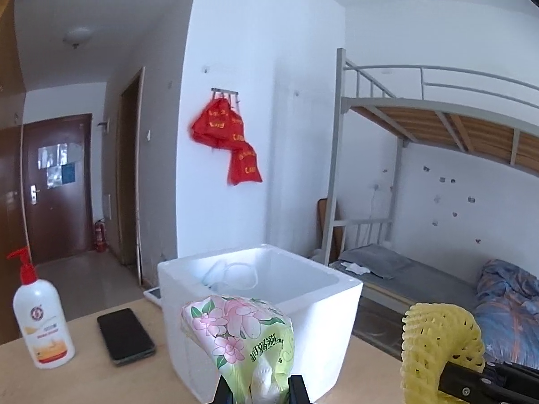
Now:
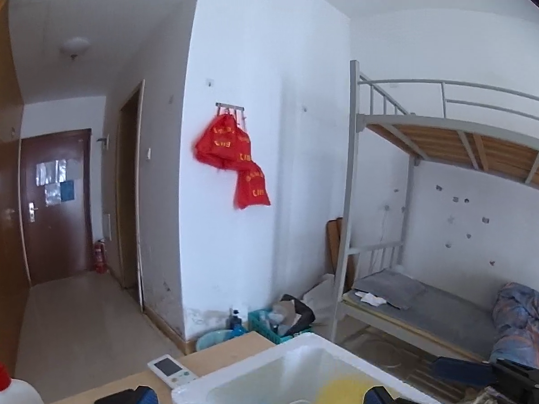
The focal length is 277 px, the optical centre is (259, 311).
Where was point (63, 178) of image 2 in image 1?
[64, 161]
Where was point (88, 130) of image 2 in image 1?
[89, 115]
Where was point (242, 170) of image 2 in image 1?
[235, 149]
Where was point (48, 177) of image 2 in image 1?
[50, 161]
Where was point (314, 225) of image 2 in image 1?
[305, 202]
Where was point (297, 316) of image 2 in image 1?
hidden
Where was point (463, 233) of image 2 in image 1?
[450, 212]
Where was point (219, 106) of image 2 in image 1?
[214, 91]
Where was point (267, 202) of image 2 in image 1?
[259, 179]
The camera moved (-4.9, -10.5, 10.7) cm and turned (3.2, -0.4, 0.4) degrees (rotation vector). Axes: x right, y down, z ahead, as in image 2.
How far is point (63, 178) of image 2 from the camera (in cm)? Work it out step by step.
In image 1: (64, 161)
Lens distortion: too large to triangulate
Depth ≈ 263.2 cm
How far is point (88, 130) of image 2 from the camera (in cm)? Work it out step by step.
In image 1: (89, 115)
Lens distortion: too large to triangulate
Depth ≈ 257.2 cm
